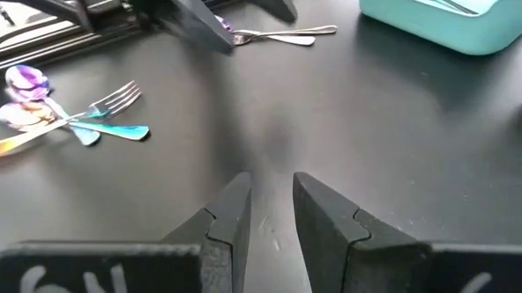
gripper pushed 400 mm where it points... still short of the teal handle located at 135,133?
no
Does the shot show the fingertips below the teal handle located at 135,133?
yes
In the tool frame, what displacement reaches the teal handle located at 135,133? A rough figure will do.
133 mm left, 53 mm down, 205 mm forward
